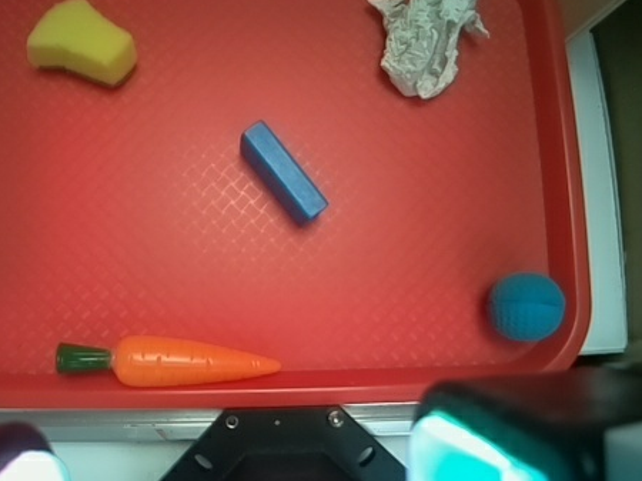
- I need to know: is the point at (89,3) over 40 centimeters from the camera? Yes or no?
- no
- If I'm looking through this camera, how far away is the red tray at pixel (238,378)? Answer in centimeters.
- That's 26.7 centimeters.
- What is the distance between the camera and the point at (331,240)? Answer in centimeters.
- 30.6 centimeters or so.
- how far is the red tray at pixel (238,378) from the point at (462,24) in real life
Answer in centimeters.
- Around 27.4 centimeters.
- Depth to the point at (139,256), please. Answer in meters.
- Roughly 0.283 meters.
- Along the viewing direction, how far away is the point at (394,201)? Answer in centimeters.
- 31.8 centimeters or so.
